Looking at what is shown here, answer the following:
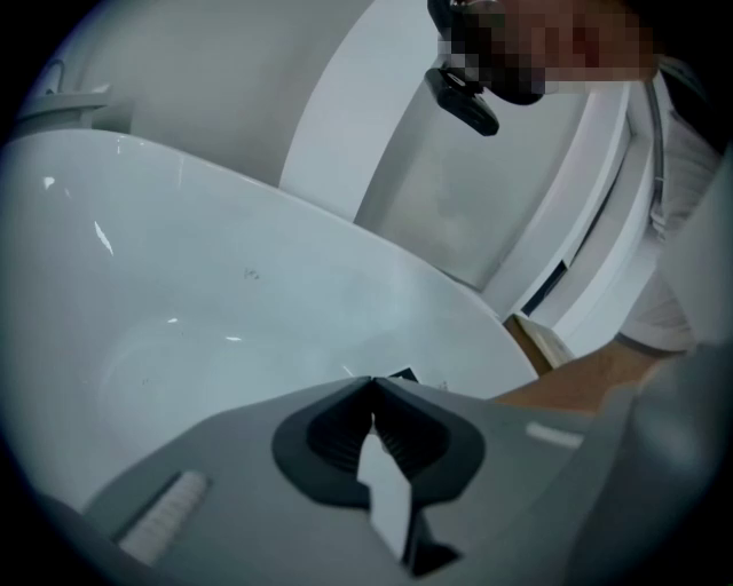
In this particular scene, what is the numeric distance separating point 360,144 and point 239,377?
639 mm

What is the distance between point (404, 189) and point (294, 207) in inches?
15.30

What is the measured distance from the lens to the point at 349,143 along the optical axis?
12.25 inches

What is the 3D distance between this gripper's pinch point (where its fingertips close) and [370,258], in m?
0.348

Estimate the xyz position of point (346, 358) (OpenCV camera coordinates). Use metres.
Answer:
(-0.072, 0.213, 0.531)

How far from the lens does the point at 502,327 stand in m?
0.364

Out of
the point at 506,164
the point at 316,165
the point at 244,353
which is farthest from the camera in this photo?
the point at 506,164

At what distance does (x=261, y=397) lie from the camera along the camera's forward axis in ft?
1.182

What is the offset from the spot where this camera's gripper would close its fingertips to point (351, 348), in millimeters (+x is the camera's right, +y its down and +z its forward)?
(-65, 124, 420)

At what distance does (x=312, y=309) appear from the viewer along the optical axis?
1.509ft

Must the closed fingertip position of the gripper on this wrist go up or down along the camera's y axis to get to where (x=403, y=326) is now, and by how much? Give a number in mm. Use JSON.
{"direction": "down", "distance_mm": 46}

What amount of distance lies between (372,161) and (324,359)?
0.562m

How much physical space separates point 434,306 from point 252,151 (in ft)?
2.358

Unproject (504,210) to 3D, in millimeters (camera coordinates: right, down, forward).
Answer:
(609, -372, 616)

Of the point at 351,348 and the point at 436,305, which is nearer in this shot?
the point at 436,305

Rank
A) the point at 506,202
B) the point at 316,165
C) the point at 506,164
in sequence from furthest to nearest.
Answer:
the point at 506,202, the point at 506,164, the point at 316,165

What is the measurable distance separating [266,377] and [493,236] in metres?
1.038

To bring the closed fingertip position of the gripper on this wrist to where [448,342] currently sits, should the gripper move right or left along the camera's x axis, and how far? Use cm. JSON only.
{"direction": "right", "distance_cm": 20.2}

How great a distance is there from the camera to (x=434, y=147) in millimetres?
455

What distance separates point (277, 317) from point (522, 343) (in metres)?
0.642

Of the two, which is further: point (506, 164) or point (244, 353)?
point (506, 164)

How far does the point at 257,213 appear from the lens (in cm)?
32.5

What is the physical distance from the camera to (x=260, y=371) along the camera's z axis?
1.324 feet

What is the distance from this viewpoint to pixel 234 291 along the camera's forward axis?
379mm

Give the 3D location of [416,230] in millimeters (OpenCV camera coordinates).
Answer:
(184, -242, 640)

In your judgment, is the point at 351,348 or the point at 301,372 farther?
the point at 351,348

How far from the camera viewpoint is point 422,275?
0.455 m
